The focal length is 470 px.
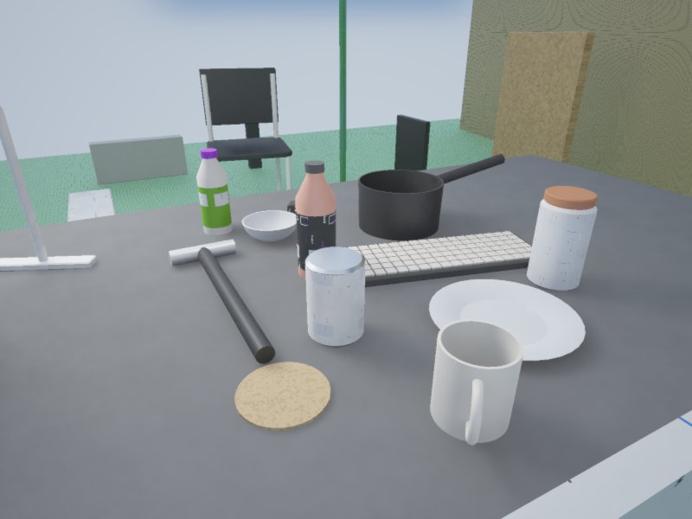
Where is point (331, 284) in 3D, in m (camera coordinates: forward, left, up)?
(0.550, 0.017, -0.029)

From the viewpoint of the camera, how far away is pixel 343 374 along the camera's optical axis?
0.546 meters

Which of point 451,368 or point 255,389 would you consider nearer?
point 451,368

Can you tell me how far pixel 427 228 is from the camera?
2.975 feet

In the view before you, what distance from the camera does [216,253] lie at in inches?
32.16

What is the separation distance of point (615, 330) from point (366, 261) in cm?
37.2

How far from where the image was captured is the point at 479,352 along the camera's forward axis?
50.1 cm

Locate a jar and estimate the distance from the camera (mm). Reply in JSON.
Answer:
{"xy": [561, 238], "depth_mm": 682}

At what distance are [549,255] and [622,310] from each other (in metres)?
0.125

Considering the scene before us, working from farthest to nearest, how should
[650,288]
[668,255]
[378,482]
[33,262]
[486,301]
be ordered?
[668,255] → [33,262] → [650,288] → [486,301] → [378,482]

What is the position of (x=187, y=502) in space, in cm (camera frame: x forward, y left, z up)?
(39.7, 13.5, -20.6)

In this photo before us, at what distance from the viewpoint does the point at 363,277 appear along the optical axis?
1.883 ft

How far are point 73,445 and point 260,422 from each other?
17.8 centimetres

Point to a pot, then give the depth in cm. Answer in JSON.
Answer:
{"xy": [407, 208], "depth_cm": 87.0}

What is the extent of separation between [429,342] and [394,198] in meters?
0.340

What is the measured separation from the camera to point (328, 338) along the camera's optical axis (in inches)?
23.03

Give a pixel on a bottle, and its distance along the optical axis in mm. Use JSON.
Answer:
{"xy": [214, 195], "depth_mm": 888}

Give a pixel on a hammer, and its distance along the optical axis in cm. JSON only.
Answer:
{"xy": [227, 293], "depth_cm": 66.7}

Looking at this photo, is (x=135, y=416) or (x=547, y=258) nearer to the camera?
(x=135, y=416)

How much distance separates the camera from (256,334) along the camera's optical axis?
575 millimetres

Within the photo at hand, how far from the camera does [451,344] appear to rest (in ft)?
1.619
